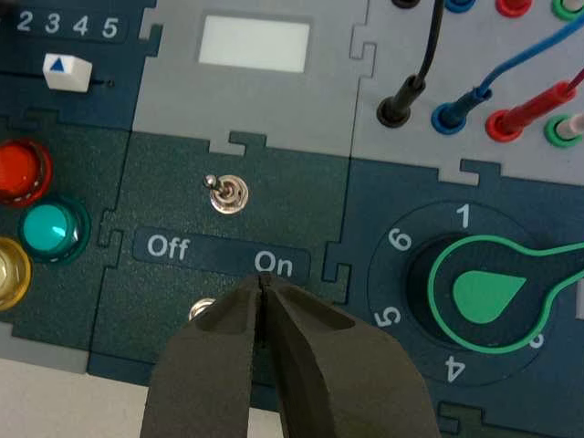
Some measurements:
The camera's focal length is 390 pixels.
If the picture were mirrored vertically, on which side of the green knob at (491, 294) would the taller upright toggle at (226, 193) show up, left or right? Left
Which horizontal direction in the camera image points from the green knob at (491, 294) toward the taller upright toggle at (226, 193): left or right? Left
